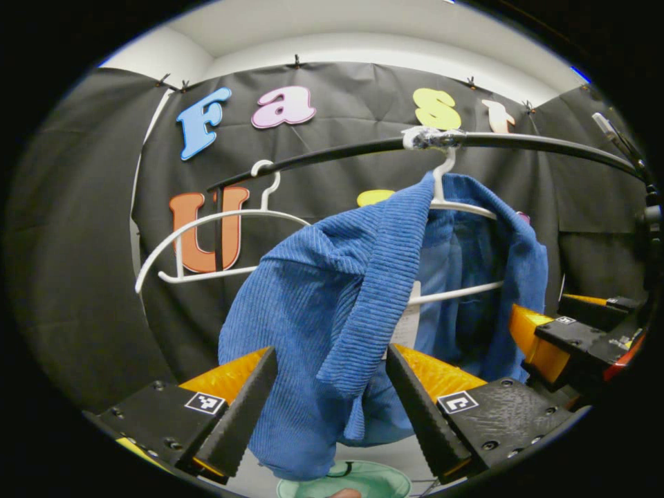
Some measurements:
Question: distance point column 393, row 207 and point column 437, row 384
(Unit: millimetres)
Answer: Roughly 131 millimeters.

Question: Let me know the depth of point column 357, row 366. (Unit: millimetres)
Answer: Roughly 114 millimeters.

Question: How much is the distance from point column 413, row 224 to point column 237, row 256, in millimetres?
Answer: Roughly 590 millimeters.

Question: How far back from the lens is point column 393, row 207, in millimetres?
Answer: Roughly 152 millimeters.

